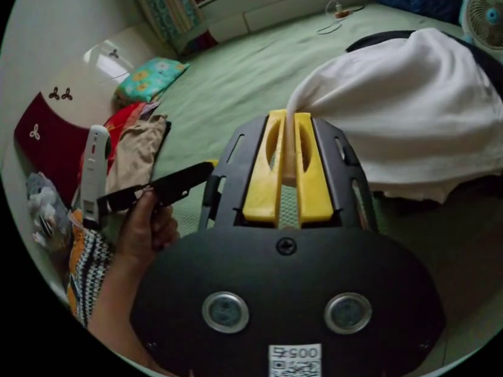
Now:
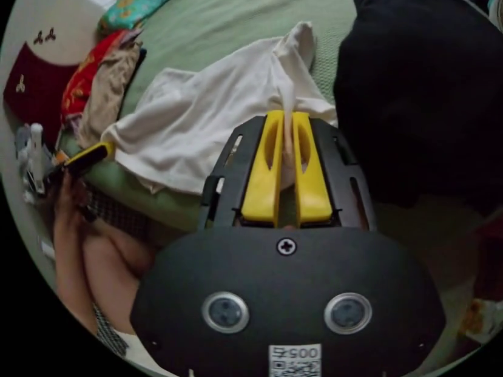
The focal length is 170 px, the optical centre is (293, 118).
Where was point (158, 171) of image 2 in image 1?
hidden
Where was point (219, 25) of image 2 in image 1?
[240, 98]
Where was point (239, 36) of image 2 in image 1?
[261, 107]
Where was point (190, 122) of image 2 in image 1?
hidden
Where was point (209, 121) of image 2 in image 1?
hidden
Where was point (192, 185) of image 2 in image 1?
hidden
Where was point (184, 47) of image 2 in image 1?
[210, 119]
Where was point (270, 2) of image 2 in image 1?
[280, 73]
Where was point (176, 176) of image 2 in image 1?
hidden
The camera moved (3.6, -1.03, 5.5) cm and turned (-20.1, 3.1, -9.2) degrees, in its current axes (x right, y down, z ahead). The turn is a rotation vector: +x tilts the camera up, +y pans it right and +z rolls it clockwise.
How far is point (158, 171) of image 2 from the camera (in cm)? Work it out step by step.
Match in image 1: hidden, so can't triangulate
Estimated depth ≈ 23.7 cm
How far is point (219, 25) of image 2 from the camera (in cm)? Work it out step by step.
Match in image 1: (240, 98)
Lens distortion: too large to triangulate
Estimated depth ≈ 42.6 cm
